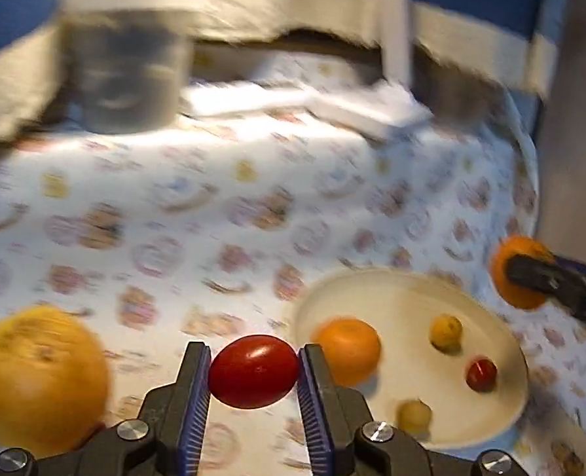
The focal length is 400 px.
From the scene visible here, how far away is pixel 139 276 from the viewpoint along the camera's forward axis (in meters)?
0.284

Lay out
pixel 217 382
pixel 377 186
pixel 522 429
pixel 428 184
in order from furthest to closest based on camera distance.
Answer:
pixel 428 184, pixel 377 186, pixel 522 429, pixel 217 382

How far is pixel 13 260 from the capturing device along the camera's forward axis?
0.228m

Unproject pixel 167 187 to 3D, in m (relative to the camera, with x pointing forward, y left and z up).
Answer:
(0.260, 0.084, 0.034)

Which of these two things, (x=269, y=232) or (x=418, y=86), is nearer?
(x=269, y=232)

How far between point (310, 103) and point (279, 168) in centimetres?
8.8

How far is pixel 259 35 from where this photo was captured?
301 mm

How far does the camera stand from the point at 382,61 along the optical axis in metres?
0.440

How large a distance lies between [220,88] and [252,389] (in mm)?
267

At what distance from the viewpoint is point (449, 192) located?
41.3 cm

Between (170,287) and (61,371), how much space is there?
0.471 ft

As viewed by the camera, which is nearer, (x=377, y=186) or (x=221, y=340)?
(x=221, y=340)

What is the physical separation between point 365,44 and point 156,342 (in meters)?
0.329

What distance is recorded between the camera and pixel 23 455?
5.7cm

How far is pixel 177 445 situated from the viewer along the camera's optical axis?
0.069m

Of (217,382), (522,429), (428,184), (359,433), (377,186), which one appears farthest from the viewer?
(428,184)

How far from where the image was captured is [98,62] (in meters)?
0.219

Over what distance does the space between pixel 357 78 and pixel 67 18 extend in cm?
31.4

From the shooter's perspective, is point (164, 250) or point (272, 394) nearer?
point (272, 394)

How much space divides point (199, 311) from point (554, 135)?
462 millimetres

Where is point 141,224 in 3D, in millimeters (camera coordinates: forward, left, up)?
(264, 105, 10)

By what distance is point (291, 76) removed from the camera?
15.26 inches

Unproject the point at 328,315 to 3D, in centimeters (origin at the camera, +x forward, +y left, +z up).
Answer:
(32.4, -2.9, -6.3)
